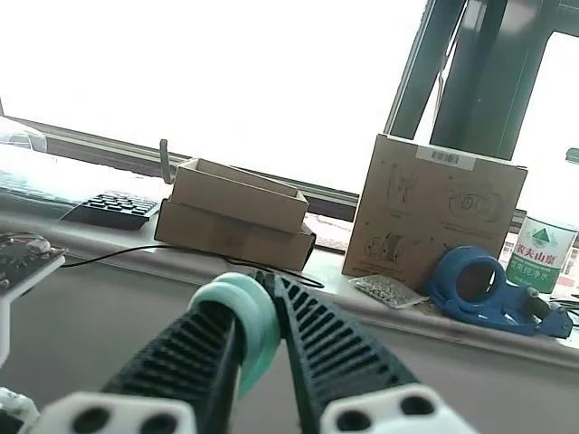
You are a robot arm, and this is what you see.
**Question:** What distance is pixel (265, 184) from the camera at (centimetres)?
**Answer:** 64.5cm

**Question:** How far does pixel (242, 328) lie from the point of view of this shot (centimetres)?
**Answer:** 11.1cm

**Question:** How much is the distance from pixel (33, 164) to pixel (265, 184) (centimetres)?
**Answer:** 40.2cm

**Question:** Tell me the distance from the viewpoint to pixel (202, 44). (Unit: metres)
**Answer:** 0.902m

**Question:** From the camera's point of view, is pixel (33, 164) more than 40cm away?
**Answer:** yep

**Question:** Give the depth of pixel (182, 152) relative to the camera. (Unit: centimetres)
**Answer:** 96.9cm

